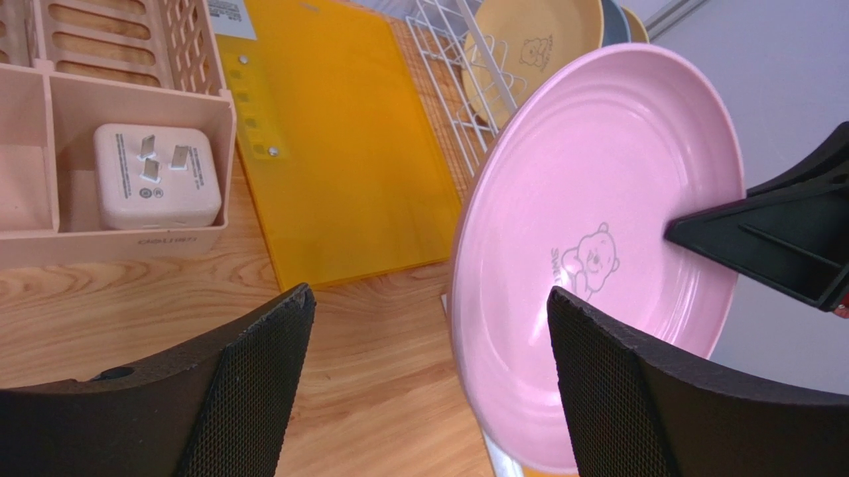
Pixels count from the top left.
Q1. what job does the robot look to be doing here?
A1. moving a plate at a rack

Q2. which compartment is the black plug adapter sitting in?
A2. the adapter is white, not black; it's in the right-hand compartment of the bin

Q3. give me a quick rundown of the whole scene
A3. A pink plate with a bear drawing is held up at the right, with black gripper fingers around it and a wire rack holding more plates behind. On the wood-look surface there's a flat orange-yellow board-like item in the middle. At the left is a light pink compartment bin with a white power adapter in it.

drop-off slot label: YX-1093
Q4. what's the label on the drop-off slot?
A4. YX-1093

Q5. what depth is the white power adapter located at (158,177) at
A5. about 9.2 inches

